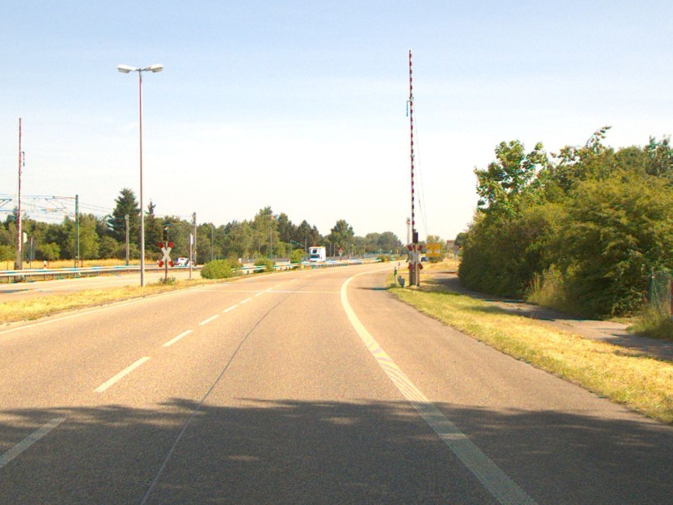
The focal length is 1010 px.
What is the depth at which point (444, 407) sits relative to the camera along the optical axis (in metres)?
10.6

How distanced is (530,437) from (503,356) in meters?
7.50

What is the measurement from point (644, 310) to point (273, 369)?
18.4m

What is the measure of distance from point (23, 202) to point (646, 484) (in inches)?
2386

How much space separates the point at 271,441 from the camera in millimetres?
8358

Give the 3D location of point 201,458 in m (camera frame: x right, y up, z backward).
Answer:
(-1.03, -1.49, -7.67)

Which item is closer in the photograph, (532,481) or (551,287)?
(532,481)

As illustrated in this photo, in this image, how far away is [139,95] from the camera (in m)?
47.5

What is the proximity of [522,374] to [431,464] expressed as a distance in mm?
6412

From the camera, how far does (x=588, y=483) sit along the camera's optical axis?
23.2 feet

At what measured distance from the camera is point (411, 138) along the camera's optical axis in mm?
53573

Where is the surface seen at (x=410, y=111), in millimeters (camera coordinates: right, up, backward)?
(3900, 7071, -53722)

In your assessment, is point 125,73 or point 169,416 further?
point 125,73

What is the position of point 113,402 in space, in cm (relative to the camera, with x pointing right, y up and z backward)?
(-234, -149, -1049)

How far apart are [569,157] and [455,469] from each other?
51923 millimetres

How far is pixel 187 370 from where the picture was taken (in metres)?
13.5

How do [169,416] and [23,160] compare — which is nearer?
[169,416]

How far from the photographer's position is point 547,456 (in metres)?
8.05

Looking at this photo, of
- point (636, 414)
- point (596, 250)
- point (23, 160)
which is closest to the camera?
point (636, 414)

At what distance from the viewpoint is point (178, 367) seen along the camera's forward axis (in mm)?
13980

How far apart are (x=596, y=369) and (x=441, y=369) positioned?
2.09 metres

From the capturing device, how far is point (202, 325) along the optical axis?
889 inches

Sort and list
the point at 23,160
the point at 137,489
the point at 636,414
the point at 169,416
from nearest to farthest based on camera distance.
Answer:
the point at 137,489
the point at 169,416
the point at 636,414
the point at 23,160
